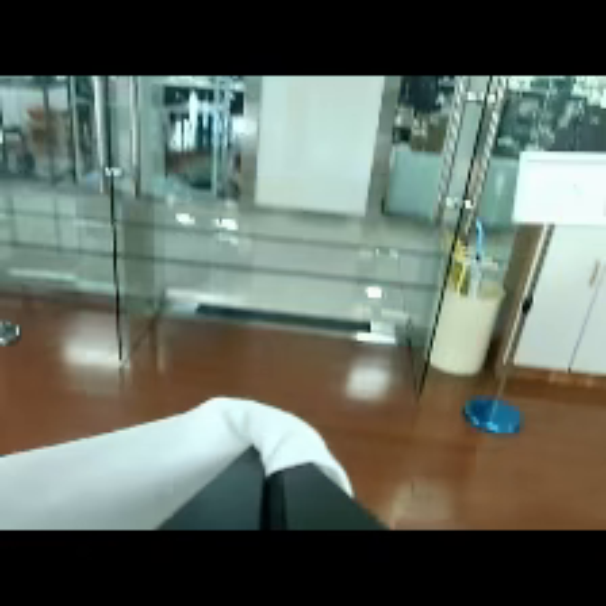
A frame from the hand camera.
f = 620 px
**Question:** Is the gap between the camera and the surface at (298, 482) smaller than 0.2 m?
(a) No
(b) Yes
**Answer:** (b)

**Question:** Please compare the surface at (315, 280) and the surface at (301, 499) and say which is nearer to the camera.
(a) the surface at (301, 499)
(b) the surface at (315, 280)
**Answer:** (a)

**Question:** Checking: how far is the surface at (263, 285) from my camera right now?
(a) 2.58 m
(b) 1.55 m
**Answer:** (a)

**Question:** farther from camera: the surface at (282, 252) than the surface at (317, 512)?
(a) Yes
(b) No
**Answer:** (a)

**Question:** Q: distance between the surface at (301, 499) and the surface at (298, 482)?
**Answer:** 0.01 m.

